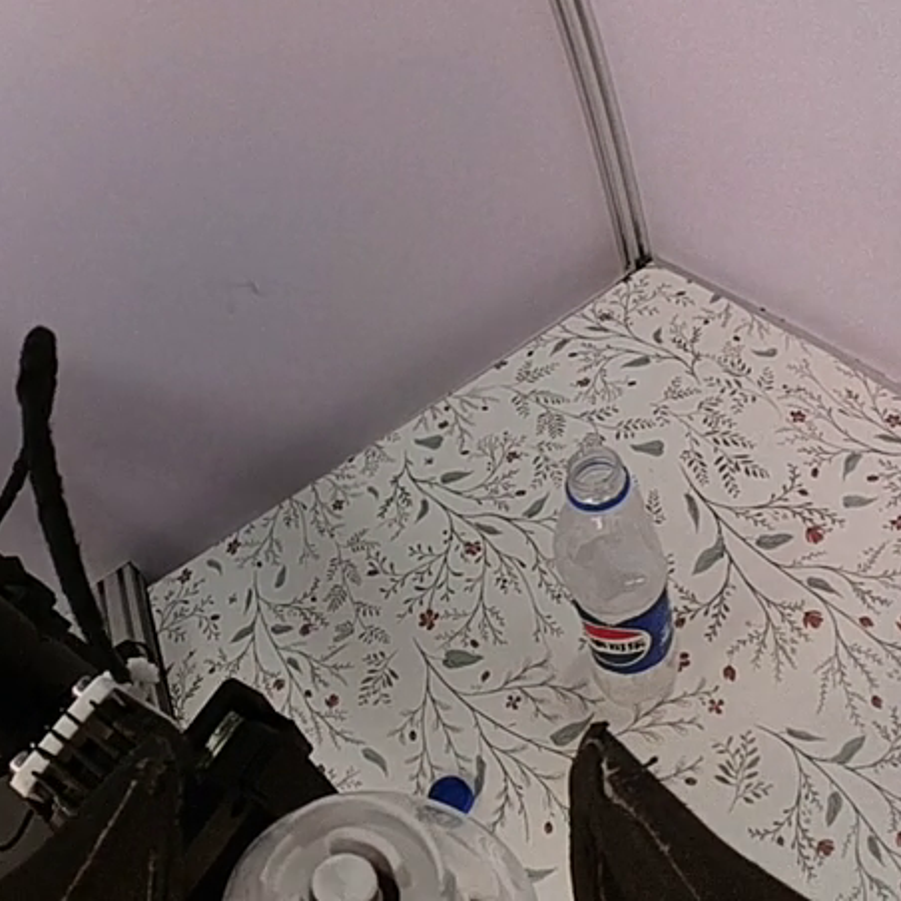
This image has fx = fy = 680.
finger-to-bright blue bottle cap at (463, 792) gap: 391 millimeters
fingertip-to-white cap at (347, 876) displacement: left 4 millimeters; down 10 millimeters; back 14 millimeters
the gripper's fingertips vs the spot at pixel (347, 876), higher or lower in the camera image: higher
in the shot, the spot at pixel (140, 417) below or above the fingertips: above
